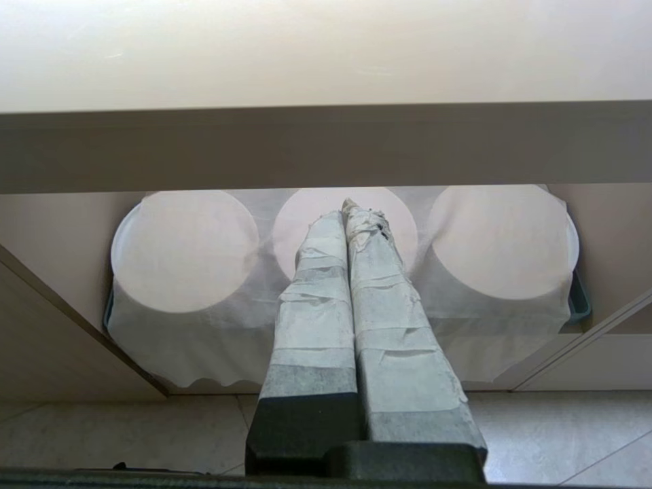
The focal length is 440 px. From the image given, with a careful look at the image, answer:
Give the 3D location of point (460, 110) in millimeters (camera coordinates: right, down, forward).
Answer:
(92, -91, 300)

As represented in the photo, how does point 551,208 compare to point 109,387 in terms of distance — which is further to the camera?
point 109,387

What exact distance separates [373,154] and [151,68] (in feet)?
0.581

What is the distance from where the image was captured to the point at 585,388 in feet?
3.460

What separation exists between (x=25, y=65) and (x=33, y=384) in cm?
80.1

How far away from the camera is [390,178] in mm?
378

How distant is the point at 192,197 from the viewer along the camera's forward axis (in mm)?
768

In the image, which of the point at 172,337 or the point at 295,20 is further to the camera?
the point at 172,337

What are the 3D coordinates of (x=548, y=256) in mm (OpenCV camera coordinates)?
(357, 19, 708)

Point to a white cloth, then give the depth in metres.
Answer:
[185,326], 0.678 metres

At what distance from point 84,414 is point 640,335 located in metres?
1.192

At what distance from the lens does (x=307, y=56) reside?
32.1 cm

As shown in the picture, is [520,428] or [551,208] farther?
[520,428]

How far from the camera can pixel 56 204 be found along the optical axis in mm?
568

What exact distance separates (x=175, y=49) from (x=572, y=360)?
885 mm

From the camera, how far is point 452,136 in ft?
1.077

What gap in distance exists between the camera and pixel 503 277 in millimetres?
696

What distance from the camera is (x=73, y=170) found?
0.350m
